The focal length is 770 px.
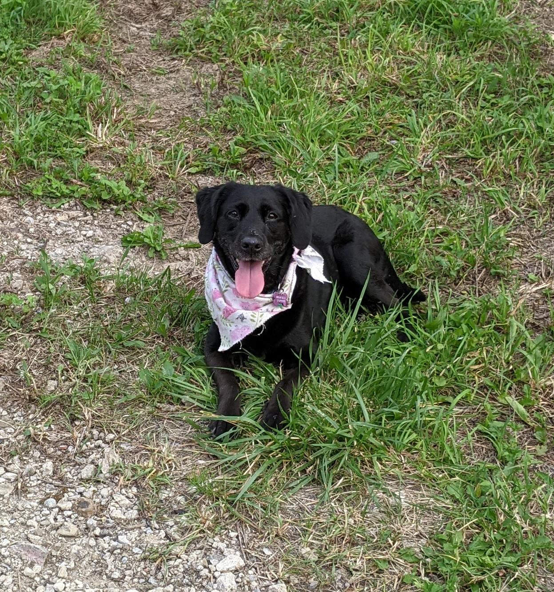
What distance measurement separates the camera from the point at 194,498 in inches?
125

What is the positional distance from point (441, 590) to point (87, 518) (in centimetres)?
140

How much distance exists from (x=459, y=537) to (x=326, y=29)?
4290 mm

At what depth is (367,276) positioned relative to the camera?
429cm

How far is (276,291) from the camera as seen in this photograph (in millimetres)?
3846

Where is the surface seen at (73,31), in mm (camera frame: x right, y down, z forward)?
(-1570, -2037, 5930)

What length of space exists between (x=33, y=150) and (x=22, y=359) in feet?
5.99

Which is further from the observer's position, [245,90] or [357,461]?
[245,90]

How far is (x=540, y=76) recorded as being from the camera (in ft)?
18.5

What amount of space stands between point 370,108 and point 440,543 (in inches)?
133

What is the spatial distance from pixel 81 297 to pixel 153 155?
146cm

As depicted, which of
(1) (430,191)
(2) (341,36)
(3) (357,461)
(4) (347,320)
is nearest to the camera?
(3) (357,461)

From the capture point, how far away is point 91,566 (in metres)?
2.89

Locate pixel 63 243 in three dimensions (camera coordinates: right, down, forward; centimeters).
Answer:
(-129, -32, 467)

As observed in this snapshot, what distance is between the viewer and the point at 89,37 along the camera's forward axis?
5.97m

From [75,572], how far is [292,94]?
146 inches

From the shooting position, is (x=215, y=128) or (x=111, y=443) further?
(x=215, y=128)

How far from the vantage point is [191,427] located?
3543 mm

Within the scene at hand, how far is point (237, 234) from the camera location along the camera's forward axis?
3.70 metres

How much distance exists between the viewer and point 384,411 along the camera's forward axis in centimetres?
344

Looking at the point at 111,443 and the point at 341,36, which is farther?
the point at 341,36

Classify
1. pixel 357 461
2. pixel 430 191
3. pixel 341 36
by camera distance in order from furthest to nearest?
pixel 341 36
pixel 430 191
pixel 357 461

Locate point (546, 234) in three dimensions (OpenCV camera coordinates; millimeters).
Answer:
(1686, -388, 4824)
